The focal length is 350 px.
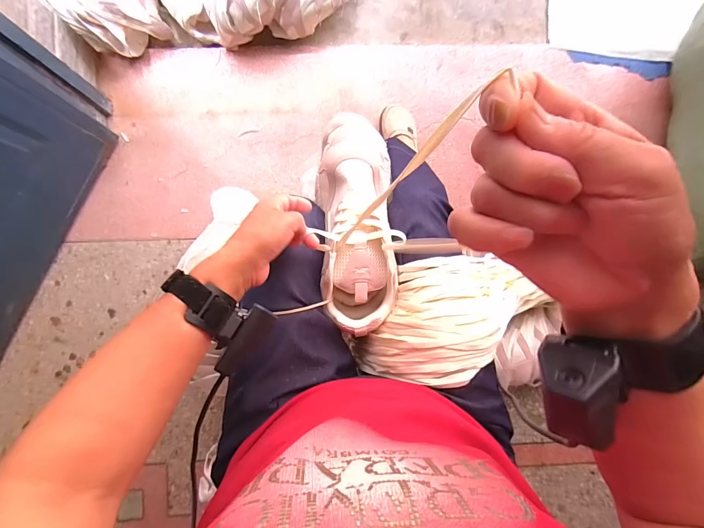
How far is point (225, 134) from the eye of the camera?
2.904 feet

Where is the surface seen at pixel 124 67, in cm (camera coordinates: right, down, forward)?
(-58.8, -50.6, 89.5)

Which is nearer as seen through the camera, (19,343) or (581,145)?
(581,145)

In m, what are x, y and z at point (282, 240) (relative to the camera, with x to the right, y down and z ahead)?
(-0.068, -0.022, 0.337)

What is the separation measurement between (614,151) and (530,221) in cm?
3.6

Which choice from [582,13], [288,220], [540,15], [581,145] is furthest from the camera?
[582,13]

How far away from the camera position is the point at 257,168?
88.4 cm

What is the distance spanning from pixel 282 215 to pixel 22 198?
70.3 cm

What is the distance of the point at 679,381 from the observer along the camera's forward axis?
0.566 feet

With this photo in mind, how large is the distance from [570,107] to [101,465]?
327mm

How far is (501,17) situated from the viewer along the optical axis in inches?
38.07

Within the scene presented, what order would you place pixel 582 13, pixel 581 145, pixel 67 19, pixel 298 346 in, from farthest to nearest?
1. pixel 582 13
2. pixel 67 19
3. pixel 298 346
4. pixel 581 145

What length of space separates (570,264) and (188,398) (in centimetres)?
89.0

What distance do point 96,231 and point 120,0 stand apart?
60.2 centimetres

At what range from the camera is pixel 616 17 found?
1145mm

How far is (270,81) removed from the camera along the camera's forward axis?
2.929ft

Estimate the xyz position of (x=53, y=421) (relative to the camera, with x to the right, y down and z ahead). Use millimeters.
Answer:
(-190, 100, 221)

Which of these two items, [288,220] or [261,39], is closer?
[288,220]

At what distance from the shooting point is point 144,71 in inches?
35.45

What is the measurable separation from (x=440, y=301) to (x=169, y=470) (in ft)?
2.65

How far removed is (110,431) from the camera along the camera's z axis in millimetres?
233

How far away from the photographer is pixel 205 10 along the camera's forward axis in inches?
32.22

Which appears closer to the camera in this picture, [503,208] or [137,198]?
[503,208]
